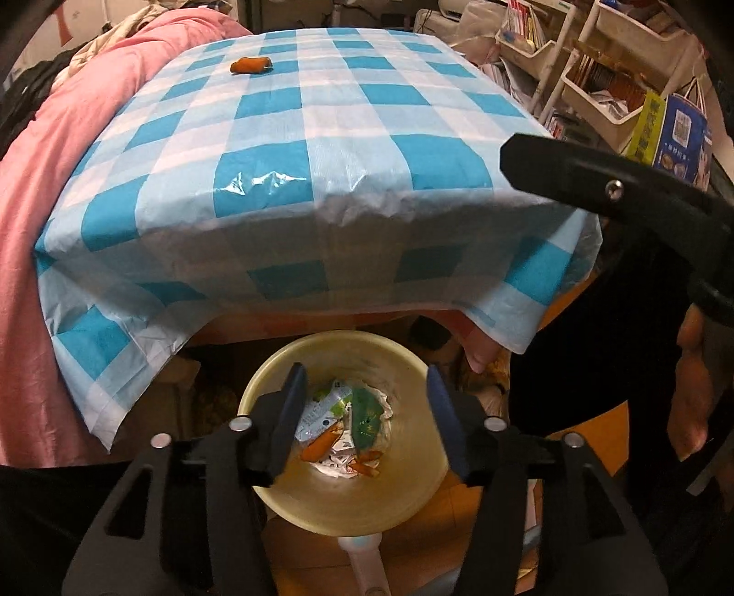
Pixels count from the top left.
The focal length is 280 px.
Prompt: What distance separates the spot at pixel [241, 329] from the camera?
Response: 12.4in.

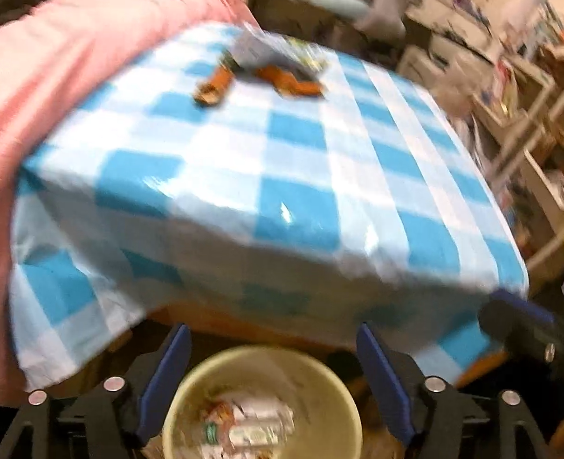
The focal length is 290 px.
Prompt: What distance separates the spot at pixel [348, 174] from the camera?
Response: 9.3in.

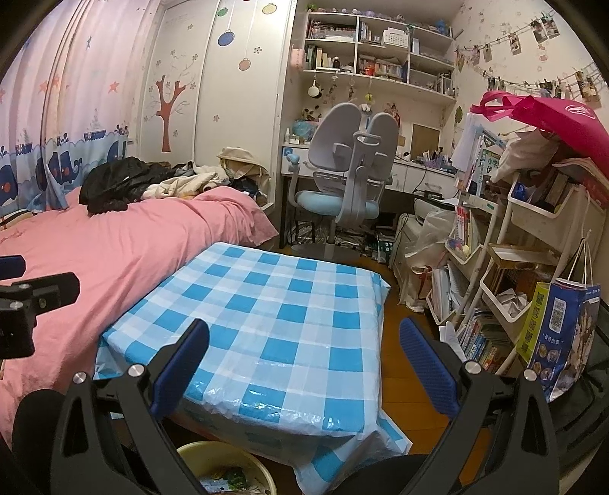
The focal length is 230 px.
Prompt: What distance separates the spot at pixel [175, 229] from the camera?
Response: 26.2in.

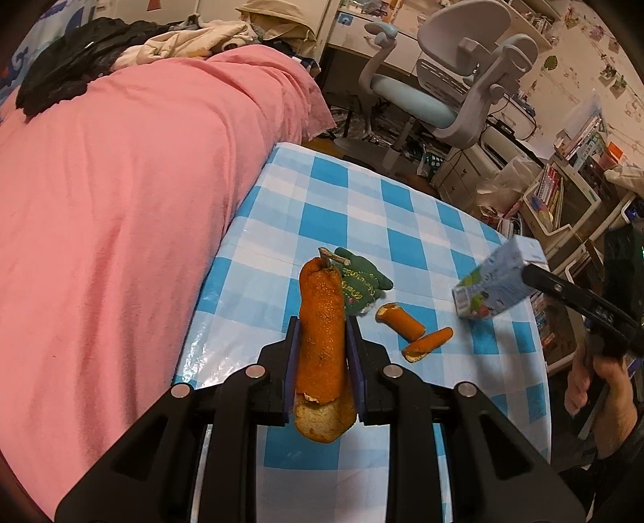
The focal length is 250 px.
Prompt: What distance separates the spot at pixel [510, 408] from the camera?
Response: 7.9in.

